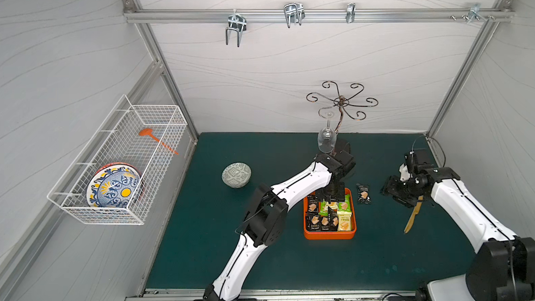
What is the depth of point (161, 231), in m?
0.971
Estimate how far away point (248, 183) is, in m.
1.023
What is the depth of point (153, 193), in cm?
63.9
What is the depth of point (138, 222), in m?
0.598
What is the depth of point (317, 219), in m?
0.915
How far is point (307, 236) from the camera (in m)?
0.903
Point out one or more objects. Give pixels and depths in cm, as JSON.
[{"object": "clear wine glass", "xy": [326, 140], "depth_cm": 91.4}, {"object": "orange spatula", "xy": [147, 132], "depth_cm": 79.2}, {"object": "metal glass holder stand", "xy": [337, 159], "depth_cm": 78.9}, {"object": "white wire basket", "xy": [127, 164], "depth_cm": 61.2}, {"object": "black cookie packet in box", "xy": [313, 221], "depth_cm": 90.7}, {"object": "colourful patterned plate", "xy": [126, 189], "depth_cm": 63.7}]
